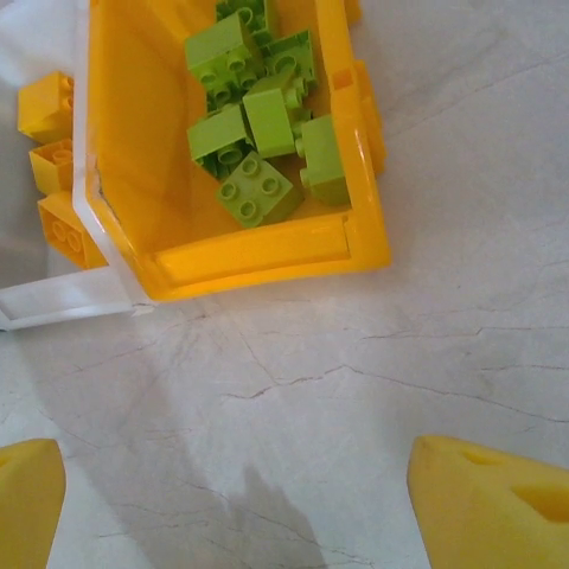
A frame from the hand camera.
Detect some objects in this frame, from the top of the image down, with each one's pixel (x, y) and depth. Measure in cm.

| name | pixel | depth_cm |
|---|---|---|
| green toy block | [295, 52] | 24.9 |
| green toy block | [225, 57] | 23.0 |
| yellow toy block | [45, 110] | 30.7 |
| green toy block | [275, 112] | 21.7 |
| green toy block | [218, 142] | 23.5 |
| yellow toy block | [52, 165] | 29.4 |
| green toy block | [324, 176] | 20.6 |
| green toy block | [255, 193] | 23.5 |
| yellow plastic bin | [149, 203] | 23.5 |
| yellow toy block | [63, 229] | 28.6 |

